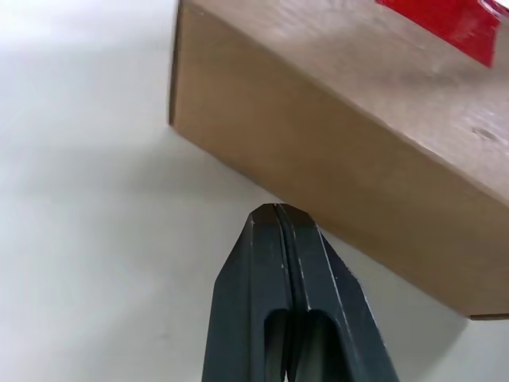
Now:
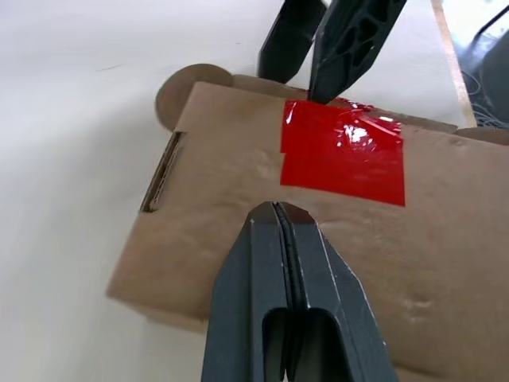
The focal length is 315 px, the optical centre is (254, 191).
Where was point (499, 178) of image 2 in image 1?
out of view
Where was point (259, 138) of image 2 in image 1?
out of view
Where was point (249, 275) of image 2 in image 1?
on the gripper
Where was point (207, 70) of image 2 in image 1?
out of view
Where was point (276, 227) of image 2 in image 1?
on the gripper
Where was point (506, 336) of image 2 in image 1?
out of view
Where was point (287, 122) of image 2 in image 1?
out of view
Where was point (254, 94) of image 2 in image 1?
out of view
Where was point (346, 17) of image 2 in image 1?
out of view
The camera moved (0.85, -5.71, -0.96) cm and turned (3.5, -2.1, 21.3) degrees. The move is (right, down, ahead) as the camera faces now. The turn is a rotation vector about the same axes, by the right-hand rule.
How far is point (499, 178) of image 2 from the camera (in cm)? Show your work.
In image 1: out of view, so can't triangulate
Depth by eye ≈ 11.5 cm
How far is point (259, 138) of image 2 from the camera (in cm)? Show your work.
In image 1: out of view, so can't triangulate
Depth by eye ≈ 11.9 cm
